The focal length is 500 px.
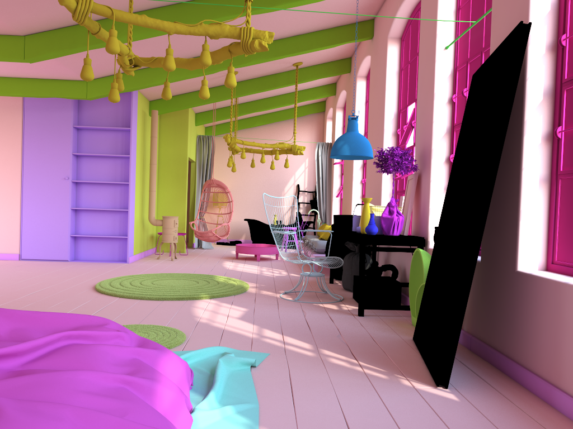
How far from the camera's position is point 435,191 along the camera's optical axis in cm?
502

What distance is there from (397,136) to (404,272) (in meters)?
2.21

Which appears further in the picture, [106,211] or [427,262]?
[106,211]

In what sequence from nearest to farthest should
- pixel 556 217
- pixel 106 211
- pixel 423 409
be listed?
1. pixel 423 409
2. pixel 556 217
3. pixel 106 211

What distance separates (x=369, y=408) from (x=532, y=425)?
82 centimetres

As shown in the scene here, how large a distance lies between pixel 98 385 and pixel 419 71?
475cm

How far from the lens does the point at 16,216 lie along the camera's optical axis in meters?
8.50

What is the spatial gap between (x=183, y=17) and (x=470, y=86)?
3458 mm

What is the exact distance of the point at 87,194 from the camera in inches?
345

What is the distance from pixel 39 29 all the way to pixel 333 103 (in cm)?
781

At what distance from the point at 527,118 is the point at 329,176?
9.08 metres

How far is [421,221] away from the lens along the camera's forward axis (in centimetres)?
523

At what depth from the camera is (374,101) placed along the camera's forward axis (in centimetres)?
768

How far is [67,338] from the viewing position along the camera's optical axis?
2302 millimetres

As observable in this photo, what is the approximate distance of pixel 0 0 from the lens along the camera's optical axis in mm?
4833

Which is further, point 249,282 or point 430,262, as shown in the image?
point 249,282

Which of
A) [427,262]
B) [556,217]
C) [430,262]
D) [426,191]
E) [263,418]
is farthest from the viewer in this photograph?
[426,191]

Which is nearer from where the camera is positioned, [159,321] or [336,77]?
[159,321]

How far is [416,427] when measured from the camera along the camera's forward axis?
2446 millimetres

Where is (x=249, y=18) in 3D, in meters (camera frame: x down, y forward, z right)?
(-1.61, 3.96, -0.30)

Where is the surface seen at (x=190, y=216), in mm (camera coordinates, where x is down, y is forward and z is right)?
(-92, 12157, -2351)

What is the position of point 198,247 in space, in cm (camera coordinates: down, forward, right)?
(66, 1210, -215)

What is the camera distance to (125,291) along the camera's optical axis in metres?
5.60
